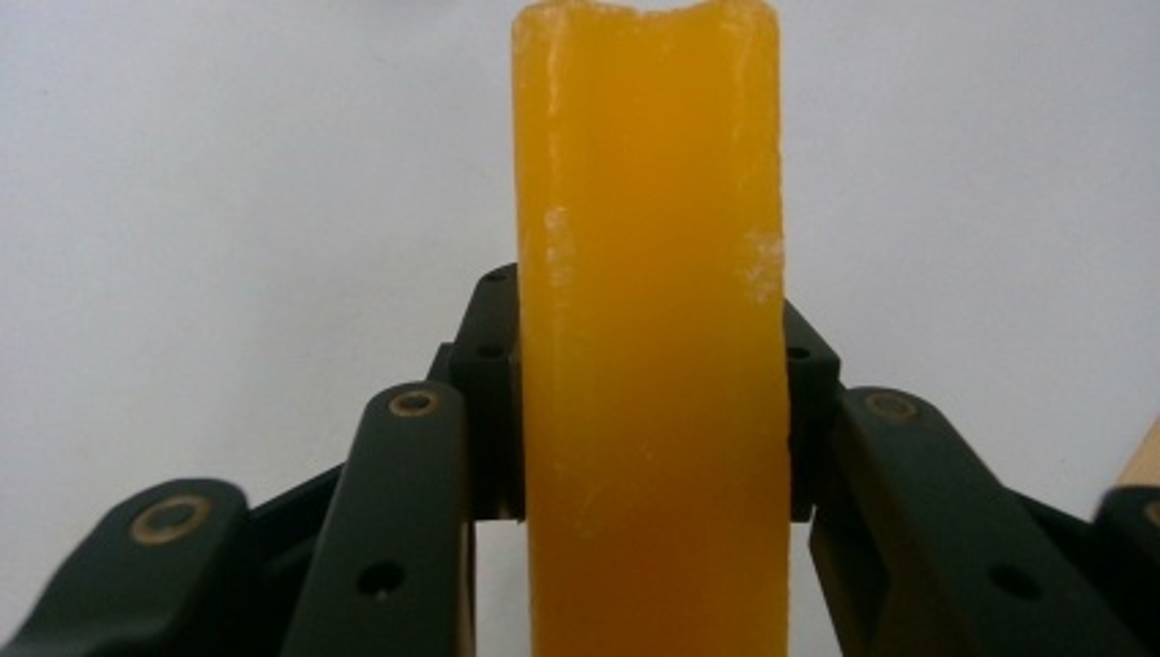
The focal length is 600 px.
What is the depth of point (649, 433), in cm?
7.4
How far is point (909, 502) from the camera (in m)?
0.060
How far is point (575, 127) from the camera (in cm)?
7.2
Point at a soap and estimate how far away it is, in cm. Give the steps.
Pixel: (641, 86)
Edges: (521, 332), (781, 325)
Span in the image = sqrt((781 - 521)^2 + (332 - 325)^2) = 260 px
Real span: about 3.3 cm
Depth = focal length * real span / span in the image = 600 * 3.3 / 260 = 7.6 cm
